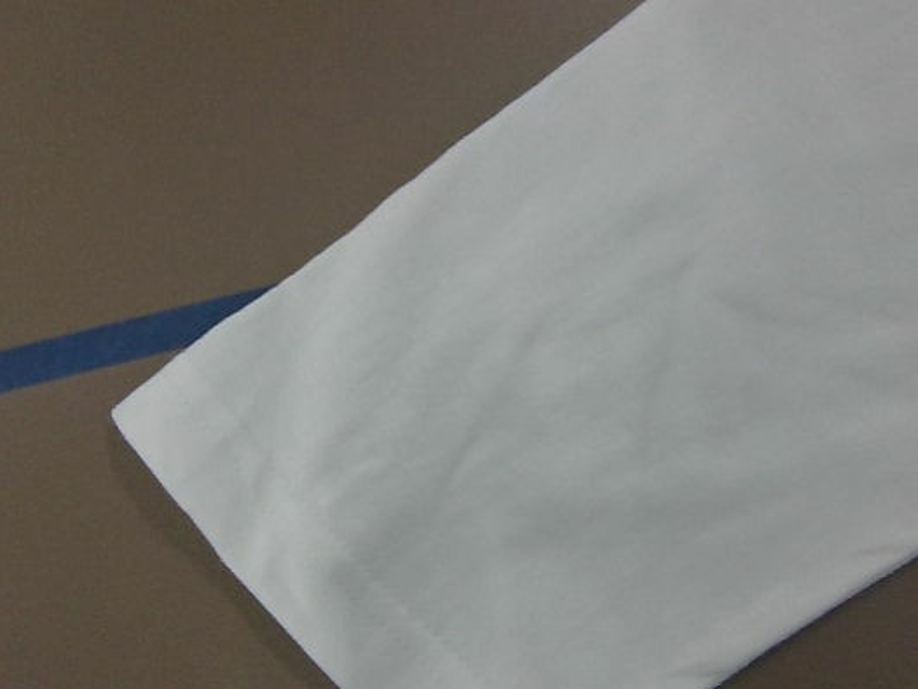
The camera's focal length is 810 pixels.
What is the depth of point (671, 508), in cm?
18.5
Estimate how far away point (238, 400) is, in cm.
18.5
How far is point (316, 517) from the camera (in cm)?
18.0
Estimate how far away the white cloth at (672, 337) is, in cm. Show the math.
Actual size ≈ 14.1 cm
Edges: (503, 112), (860, 588)
Size in the image = √((860 − 503)² + (588 − 112)²) = 595 px
Distance from the camera = focal length × actual size / size in the image = 810 × 14.1 / 595 = 19.2 cm
